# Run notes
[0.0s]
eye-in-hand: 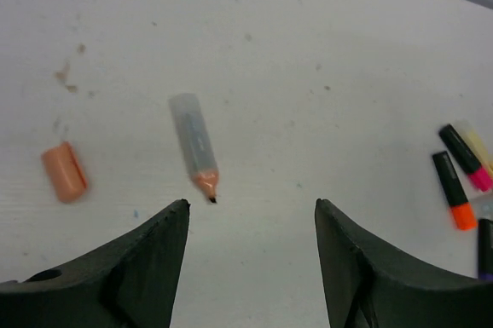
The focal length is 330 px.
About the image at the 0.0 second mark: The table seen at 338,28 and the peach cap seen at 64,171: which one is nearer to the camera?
the peach cap
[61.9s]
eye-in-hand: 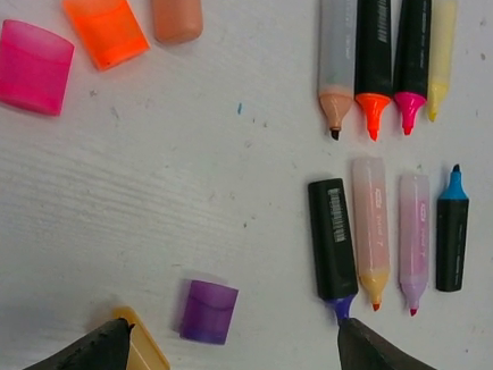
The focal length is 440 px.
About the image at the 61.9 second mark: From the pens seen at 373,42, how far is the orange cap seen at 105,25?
16.6 cm
